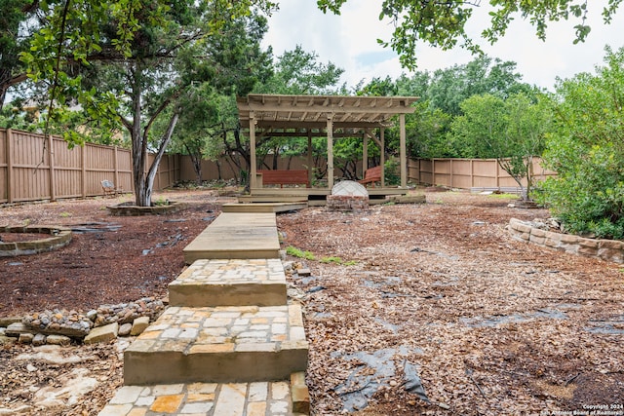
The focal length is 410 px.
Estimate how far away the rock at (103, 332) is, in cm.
318.4
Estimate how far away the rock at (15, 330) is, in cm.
324.2
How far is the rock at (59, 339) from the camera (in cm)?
315.6
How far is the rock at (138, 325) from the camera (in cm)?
324.2
